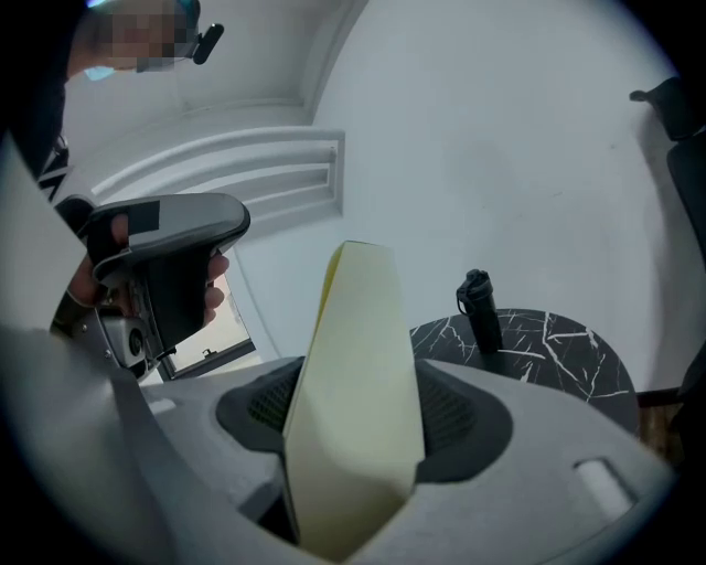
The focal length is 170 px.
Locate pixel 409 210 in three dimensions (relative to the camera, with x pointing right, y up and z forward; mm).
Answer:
(285, 389, 860)

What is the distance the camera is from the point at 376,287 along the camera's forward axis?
11.9 cm

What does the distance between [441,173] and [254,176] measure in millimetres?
1276

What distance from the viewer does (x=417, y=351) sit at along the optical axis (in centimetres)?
52.6

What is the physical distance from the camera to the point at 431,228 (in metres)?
0.796

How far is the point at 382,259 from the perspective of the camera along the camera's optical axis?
0.472 ft

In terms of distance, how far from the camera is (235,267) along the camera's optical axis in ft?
3.230

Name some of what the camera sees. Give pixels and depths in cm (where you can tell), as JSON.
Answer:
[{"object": "bottle", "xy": [477, 309], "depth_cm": 33.0}, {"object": "table", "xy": [552, 342]}]

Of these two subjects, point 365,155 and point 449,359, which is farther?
point 365,155

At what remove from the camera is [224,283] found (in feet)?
3.844

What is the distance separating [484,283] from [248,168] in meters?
1.418

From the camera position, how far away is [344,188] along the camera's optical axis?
1254 millimetres

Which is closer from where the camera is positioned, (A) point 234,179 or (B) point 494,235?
(B) point 494,235

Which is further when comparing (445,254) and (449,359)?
(445,254)

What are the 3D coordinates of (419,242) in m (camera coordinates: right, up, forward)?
(0.345, 0.215, 0.891)

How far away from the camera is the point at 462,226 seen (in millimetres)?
656

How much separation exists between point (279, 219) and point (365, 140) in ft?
2.768

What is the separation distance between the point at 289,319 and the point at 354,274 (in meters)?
1.113
